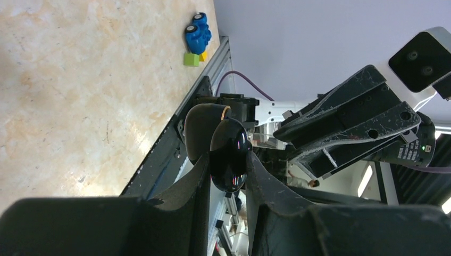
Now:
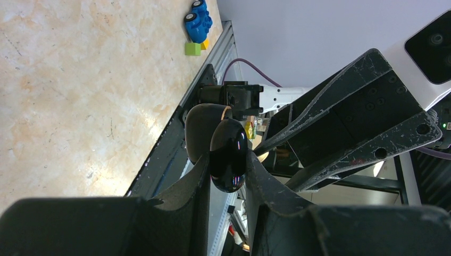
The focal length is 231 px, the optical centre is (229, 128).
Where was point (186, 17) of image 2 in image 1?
[187, 29]
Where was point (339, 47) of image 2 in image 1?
[330, 67]
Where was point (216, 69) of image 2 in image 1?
[212, 81]
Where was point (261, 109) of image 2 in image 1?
[257, 121]
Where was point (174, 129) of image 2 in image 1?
[169, 137]
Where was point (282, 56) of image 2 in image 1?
[275, 73]
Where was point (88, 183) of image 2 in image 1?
[79, 188]
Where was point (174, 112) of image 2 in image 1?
[170, 121]
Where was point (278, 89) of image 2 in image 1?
[273, 103]
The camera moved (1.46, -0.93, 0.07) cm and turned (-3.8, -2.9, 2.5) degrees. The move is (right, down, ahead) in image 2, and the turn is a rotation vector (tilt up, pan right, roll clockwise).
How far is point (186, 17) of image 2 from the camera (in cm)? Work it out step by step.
Same point in image 1: (187, 29)
Lens distortion: small
Without the rotation = (187, 29) rotated by (3.8, 2.9, -2.5) degrees = (193, 13)
Disparity in x = 193 - 186 = 7 px, too small to triangulate
Estimated depth ~ 48.3 cm
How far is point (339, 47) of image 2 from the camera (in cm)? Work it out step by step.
Same point in image 1: (330, 67)
Lens distortion: small
Without the rotation = (330, 67) rotated by (3.8, 2.9, -2.5) degrees = (343, 44)
Disparity in x = 343 - 339 = 4 px, too small to triangulate
Estimated depth ~ 70.0 cm
